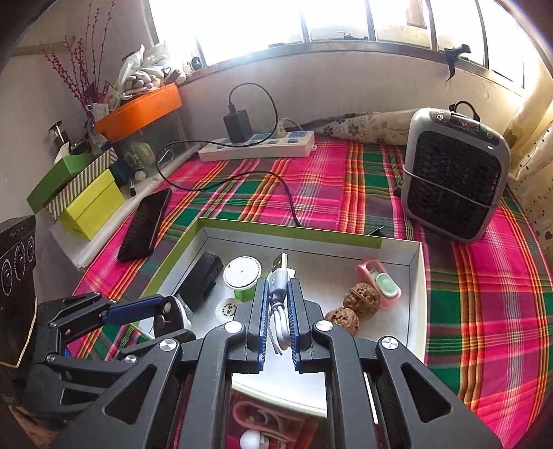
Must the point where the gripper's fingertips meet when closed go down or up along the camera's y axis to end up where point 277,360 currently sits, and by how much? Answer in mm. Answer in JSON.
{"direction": "down", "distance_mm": 67}

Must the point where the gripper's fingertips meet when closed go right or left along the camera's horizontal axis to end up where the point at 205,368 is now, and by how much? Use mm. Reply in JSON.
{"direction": "left", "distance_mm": 24}

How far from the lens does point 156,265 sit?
25.4 cm

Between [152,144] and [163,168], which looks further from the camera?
[163,168]

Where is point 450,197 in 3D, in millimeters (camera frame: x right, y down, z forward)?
(176, -34, 158)

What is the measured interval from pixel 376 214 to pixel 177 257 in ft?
0.783

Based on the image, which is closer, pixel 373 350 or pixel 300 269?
pixel 373 350

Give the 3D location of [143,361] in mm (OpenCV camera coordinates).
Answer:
(-46, 46, 54)

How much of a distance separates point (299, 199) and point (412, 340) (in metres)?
0.218

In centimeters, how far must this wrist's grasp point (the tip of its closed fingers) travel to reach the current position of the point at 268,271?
8.5

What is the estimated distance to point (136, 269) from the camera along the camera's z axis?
0.838 ft

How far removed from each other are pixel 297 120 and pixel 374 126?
0.612 ft

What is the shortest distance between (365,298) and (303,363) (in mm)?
99

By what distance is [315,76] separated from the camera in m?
0.361

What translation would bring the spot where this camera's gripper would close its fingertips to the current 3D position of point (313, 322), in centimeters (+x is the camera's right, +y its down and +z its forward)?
(1.5, 0.2, -4.6)

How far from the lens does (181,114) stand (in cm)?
52.8

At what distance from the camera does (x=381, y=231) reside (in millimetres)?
219

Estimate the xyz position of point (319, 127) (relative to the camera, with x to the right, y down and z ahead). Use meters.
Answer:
(0.097, -0.229, 0.422)

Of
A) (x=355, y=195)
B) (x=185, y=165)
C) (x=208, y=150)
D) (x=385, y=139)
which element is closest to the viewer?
(x=355, y=195)

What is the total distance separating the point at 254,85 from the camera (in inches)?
16.51

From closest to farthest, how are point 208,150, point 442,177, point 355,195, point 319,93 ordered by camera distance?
point 442,177 < point 355,195 < point 319,93 < point 208,150

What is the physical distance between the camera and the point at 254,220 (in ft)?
0.890

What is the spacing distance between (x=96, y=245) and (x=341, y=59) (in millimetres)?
642

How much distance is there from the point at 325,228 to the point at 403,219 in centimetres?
10.0

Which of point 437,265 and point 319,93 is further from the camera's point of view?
point 319,93

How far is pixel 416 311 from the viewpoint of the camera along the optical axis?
13.2 centimetres

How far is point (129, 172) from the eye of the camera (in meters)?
0.510
